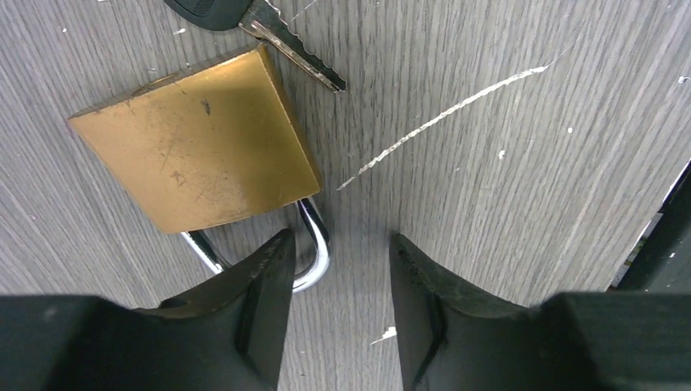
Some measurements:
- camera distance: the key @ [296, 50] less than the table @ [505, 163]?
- Yes.
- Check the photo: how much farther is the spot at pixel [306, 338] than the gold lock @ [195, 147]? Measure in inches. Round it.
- 3 inches.
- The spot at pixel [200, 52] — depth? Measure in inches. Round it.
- 4 inches.
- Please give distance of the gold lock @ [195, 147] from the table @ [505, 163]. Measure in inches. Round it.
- 4 inches.
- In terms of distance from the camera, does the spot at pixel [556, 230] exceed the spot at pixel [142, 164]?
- Yes.
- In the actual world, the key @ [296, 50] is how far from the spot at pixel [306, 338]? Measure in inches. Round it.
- 6 inches.
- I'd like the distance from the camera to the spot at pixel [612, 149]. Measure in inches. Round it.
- 5 inches.
